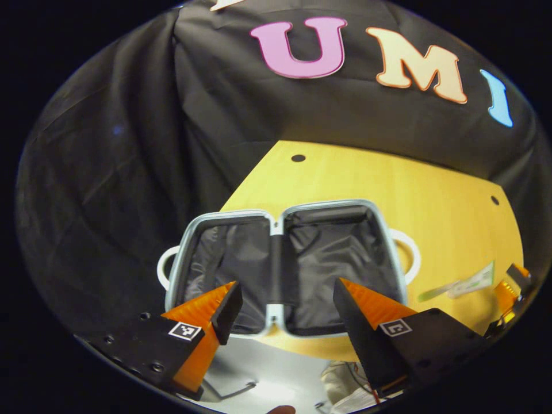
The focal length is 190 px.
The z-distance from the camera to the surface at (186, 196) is 80.9 centimeters.
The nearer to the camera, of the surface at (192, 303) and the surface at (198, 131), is the surface at (192, 303).
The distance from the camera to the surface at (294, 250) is 38.4 centimeters.
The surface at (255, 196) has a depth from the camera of 55.7 centimeters.
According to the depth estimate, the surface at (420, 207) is 41.2 centimeters from the camera.
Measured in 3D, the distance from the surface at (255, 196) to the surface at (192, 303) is 47.5 centimeters.
